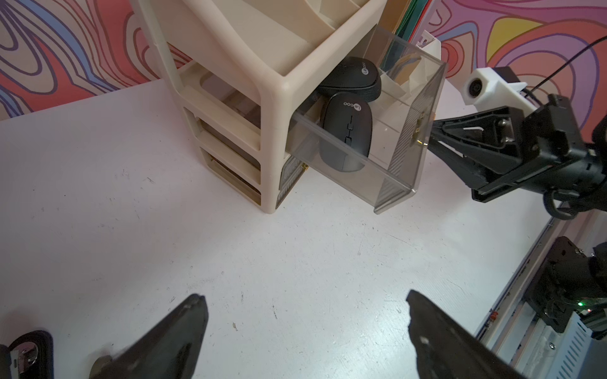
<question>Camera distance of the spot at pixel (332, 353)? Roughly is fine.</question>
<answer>304 millimetres</answer>
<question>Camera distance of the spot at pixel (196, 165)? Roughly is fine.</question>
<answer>382 millimetres</answer>
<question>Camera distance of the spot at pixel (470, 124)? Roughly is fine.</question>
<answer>220 millimetres</answer>
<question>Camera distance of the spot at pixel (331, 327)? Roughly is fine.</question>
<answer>317 millimetres</answer>
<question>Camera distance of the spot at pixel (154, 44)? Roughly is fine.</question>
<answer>194 millimetres</answer>
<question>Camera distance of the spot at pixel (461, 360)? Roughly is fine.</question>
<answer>64 millimetres</answer>
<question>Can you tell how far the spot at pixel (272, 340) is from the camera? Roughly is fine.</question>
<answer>298 millimetres</answer>
